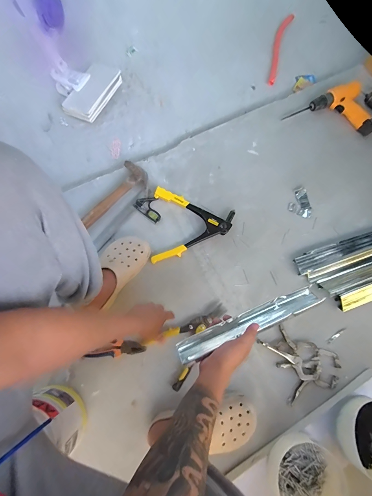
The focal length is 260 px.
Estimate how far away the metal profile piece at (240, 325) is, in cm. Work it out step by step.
Endpoints: (178, 355), (313, 293)
Actual span ~ 29.7 cm
Span in pixels = sqrt((313 - 178)**2 + (355 - 293)**2) = 149 px
Distance = focal length * actual span / span in pixels = 260 * 29.7 / 149 = 51.8 cm
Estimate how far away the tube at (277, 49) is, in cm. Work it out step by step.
Endpoints: (289, 14), (268, 85)
Actual span ~ 29.7 cm
Span in pixels = sqrt((289 - 268)**2 + (85 - 14)**2) = 74 px
Distance = focal length * actual span / span in pixels = 260 * 29.7 / 74 = 104.4 cm
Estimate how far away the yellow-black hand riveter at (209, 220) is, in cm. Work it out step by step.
Endpoints: (151, 262), (234, 211)
Actual span ~ 29.0 cm
Span in pixels = sqrt((234 - 151)**2 + (262 - 211)**2) = 97 px
Distance = focal length * actual span / span in pixels = 260 * 29.0 / 97 = 77.7 cm
